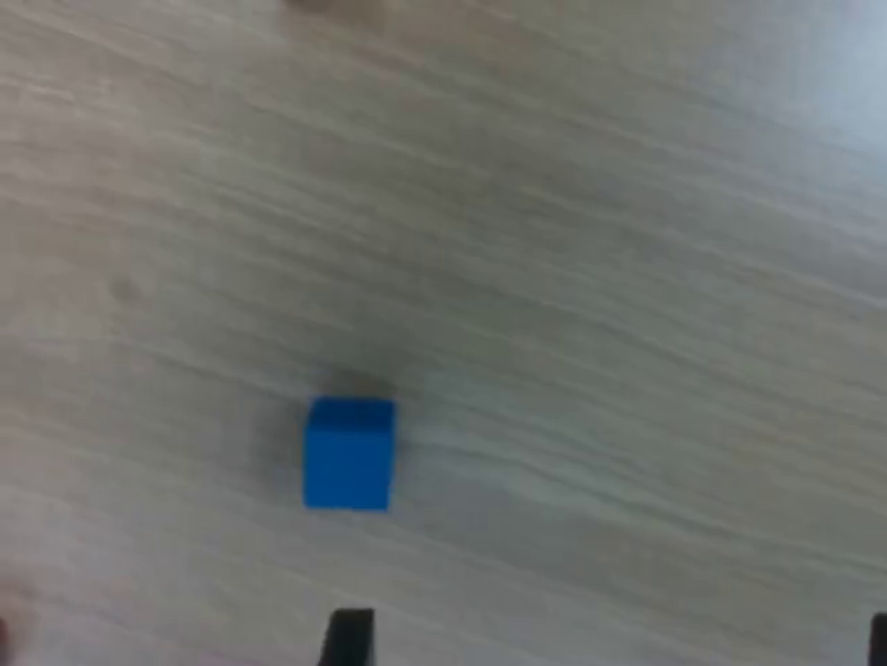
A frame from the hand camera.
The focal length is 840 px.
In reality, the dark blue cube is 26 millimetres wide.
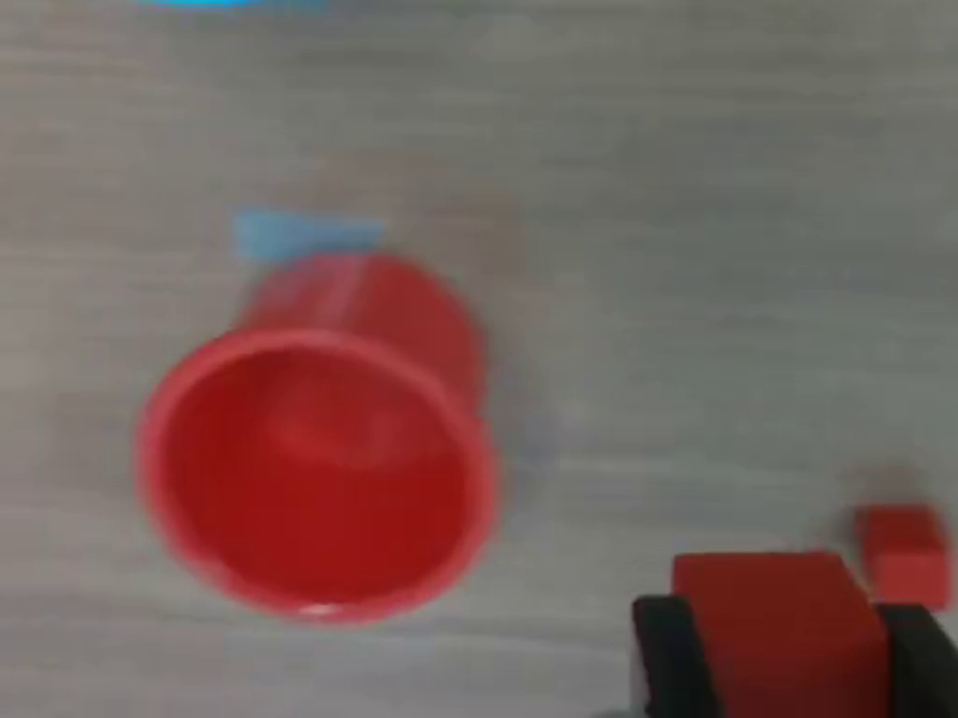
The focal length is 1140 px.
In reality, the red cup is 91 millimetres wide.
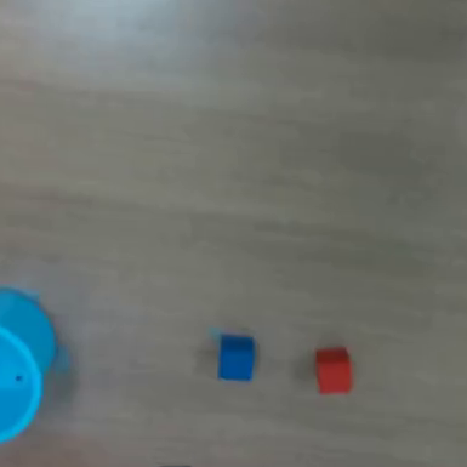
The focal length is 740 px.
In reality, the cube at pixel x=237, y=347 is 26 millimetres wide.
